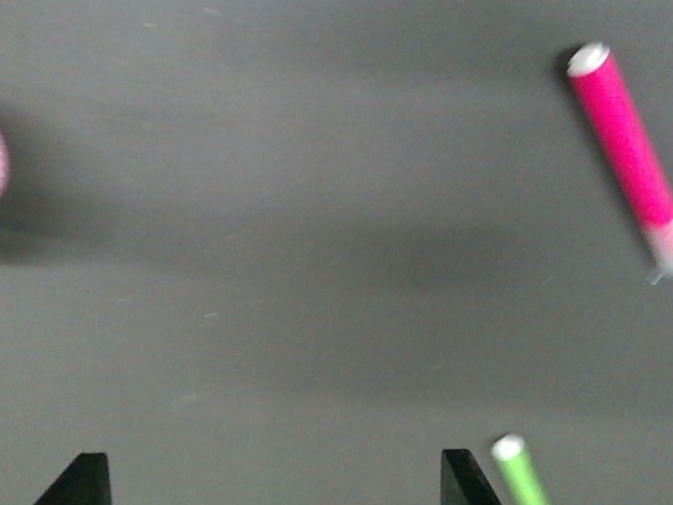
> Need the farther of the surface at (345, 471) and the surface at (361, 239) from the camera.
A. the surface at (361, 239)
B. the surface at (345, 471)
B
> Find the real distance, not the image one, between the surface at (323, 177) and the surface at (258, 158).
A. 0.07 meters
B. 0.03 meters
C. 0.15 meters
B
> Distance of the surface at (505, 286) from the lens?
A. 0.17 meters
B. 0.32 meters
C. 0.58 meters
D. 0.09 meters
B
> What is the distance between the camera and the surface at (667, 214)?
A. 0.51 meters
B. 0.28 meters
B
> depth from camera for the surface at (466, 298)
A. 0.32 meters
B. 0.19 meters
A
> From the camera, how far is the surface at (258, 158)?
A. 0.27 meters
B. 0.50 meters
A
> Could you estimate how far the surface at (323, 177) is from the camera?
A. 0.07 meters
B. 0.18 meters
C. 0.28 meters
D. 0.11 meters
C
